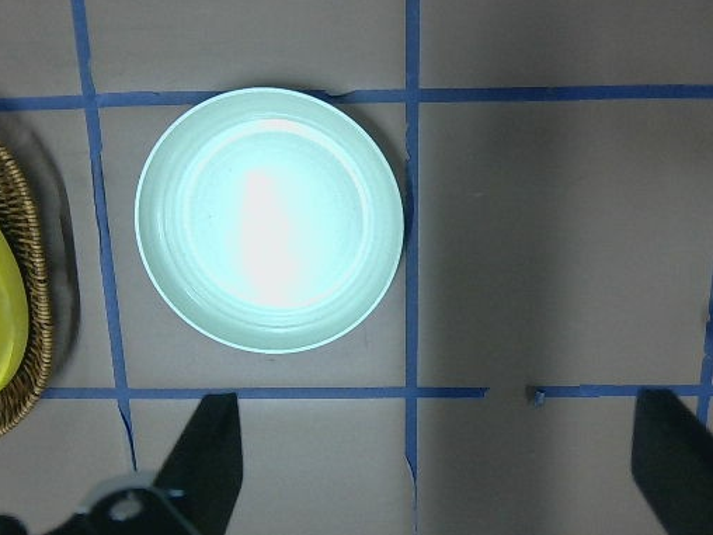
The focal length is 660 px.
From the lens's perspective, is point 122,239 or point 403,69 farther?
point 122,239

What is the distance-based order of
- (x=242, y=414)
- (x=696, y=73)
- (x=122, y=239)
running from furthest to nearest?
(x=242, y=414) → (x=122, y=239) → (x=696, y=73)

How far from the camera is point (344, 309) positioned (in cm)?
50.5

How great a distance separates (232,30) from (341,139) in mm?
110

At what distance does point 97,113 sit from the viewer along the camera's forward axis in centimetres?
48.9

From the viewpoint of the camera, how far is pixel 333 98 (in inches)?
18.71

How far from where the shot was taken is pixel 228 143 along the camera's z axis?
48.2cm

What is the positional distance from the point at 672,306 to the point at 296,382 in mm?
304

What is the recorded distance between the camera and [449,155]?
48.1cm

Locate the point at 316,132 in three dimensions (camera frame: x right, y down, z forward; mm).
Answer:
(-29, -97, 473)

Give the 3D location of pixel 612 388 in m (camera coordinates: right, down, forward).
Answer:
(0.207, 0.098, 0.523)

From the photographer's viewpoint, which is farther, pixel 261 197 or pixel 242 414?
pixel 242 414

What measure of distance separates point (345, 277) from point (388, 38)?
178mm

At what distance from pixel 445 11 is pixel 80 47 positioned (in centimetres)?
26.2

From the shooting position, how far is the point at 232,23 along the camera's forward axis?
466 millimetres

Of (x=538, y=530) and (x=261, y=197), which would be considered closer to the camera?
(x=261, y=197)

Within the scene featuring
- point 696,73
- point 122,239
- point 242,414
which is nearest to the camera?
point 696,73

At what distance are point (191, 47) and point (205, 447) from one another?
410 millimetres

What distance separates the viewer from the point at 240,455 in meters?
0.147

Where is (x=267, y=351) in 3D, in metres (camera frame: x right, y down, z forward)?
(-0.068, 0.065, 0.510)

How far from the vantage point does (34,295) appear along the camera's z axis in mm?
499

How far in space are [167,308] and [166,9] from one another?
0.223 m

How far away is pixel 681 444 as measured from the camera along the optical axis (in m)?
0.119
